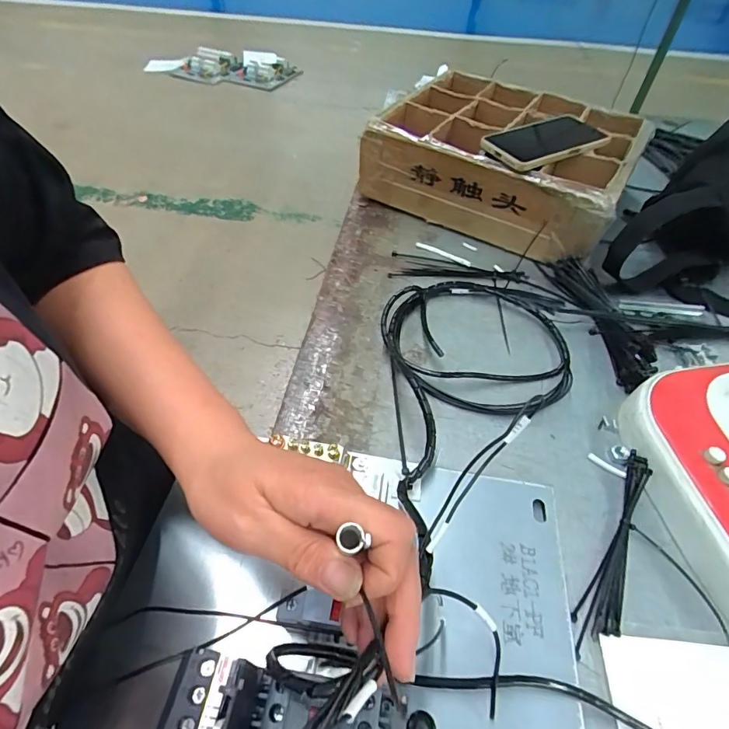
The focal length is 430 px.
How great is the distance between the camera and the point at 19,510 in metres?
0.155

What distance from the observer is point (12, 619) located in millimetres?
156

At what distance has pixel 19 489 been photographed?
15.4cm

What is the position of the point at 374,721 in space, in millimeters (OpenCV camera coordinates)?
(5, 166, 202)

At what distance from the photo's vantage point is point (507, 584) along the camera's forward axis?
314 mm

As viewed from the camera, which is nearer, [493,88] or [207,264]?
[493,88]

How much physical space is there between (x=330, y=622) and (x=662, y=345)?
45.5cm

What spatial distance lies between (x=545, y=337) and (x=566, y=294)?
0.076m

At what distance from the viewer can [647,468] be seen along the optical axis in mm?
370

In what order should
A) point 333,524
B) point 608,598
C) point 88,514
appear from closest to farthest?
point 333,524 → point 88,514 → point 608,598

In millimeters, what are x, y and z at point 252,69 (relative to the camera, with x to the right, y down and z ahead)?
(-601, -1589, 2334)

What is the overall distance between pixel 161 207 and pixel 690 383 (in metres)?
1.751

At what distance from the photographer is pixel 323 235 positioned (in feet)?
5.298

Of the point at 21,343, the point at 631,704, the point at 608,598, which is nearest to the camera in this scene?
the point at 21,343

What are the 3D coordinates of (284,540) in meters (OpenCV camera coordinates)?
(-0.038, 0.082, 0.202)

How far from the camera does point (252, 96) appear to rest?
2.346 m

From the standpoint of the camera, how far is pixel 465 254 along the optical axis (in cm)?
58.1

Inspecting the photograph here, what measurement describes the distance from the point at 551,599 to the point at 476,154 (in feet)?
1.594

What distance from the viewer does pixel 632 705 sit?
0.279 m

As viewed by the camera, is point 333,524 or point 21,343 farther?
point 333,524

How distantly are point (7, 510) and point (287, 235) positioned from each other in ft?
5.166

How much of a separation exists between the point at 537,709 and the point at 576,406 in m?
0.255

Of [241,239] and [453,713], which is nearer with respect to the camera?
[453,713]
